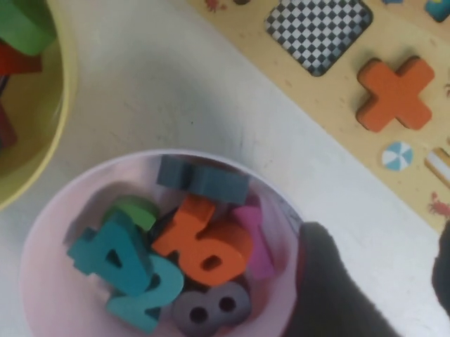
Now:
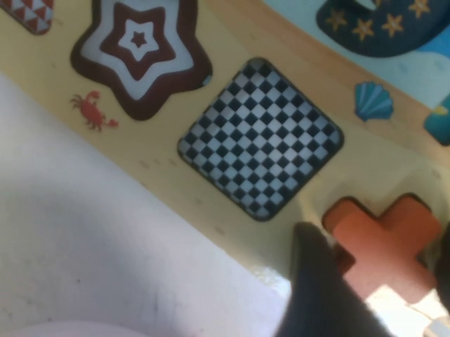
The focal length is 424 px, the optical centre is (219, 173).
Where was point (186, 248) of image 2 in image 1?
[263, 100]
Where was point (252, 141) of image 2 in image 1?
[311, 21]
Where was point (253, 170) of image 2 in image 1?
[311, 43]
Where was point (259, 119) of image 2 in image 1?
[316, 5]
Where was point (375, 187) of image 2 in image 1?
[393, 51]
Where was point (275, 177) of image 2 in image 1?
[326, 47]
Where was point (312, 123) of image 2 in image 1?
[352, 8]
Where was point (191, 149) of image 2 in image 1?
[271, 27]
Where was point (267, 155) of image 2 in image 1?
[321, 31]
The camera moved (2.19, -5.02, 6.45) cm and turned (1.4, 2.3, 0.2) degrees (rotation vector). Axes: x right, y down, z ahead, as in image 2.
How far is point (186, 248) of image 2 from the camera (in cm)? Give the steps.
In image 1: (263, 100)
Lens distortion: small
Corrected for the turn = (263, 100) rotated by (-1.4, -2.3, -0.2) degrees = (245, 111)
Shift in y = 111 − 248 = -137 px
Pixels from centre = 111 − 173 = -62 px
Depth = (focal length × move down − pixels from centre × move ahead) / shift = (424 × (-5.02) − (-62) × 6.45) / (-137) = (-2128.48 − (-399.9)) / (-137) = -1728.58 / (-137) = 12.6 cm
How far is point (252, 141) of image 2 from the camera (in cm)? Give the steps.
In image 1: (311, 21)
Lens distortion: small
Corrected for the turn = (311, 21) rotated by (-1.4, -2.3, -0.2) degrees = (292, 33)
Shift in y = 33 − 141 = -108 px
Pixels from centre = 33 − 173 = -140 px
Depth = (focal length × move down − pixels from centre × move ahead) / shift = (424 × (-5.02) − (-140) × 6.45) / (-108) = (-2128.48 − (-903)) / (-108) = -1225.48 / (-108) = 11.3 cm
